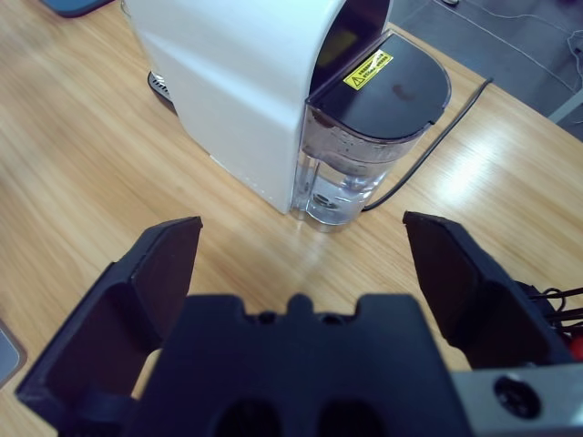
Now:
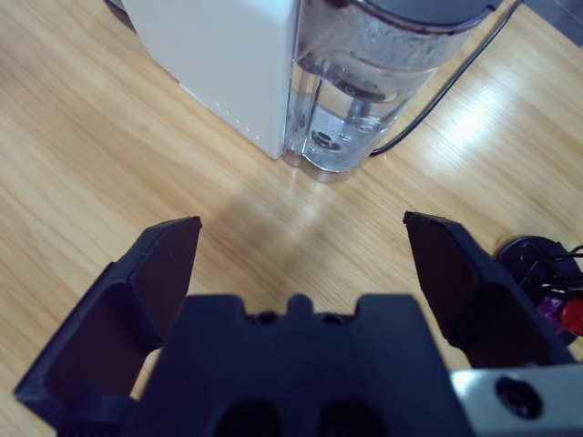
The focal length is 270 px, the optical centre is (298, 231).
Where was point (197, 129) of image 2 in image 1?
[221, 190]
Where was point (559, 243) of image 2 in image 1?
[533, 286]
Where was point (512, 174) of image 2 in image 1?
[486, 226]
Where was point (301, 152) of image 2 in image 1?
[305, 209]
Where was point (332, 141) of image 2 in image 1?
[329, 202]
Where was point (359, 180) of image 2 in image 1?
[353, 231]
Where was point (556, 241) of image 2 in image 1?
[530, 285]
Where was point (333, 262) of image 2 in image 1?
[332, 301]
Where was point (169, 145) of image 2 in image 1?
[199, 202]
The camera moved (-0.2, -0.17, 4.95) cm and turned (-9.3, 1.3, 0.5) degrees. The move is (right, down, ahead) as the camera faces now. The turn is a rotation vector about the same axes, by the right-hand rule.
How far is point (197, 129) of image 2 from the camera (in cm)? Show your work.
Match in image 1: (221, 190)
Lens distortion: small
Corrected for the turn = (221, 190) rotated by (9.3, -1.3, -0.5) degrees = (211, 144)
Shift in y = 144 - 129 = 15 px
Pixels from centre = 144 - 231 = -87 px
Depth = (focal length × move down - pixels from centre × move ahead) / shift = (270 × (-0.17) - (-87) × 4.95) / 15 = (-45.9 - (-430.65)) / 15 = 384.75 / 15 = 25.6 cm
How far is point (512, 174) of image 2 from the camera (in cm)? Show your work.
Match in image 1: (486, 226)
Lens distortion: small
Corrected for the turn = (486, 226) rotated by (9.3, -1.3, -0.5) degrees = (480, 180)
Shift in x = 480 - 512 = -32 px
Pixels from centre = 480 - 298 = 182 px
Depth = (focal length × move right - pixels from centre × move ahead) / shift = (270 × (-0.2) - 182 × 4.95) / (-32) = (-54 - 900.9) / (-32) = -954.9 / (-32) = 29.8 cm
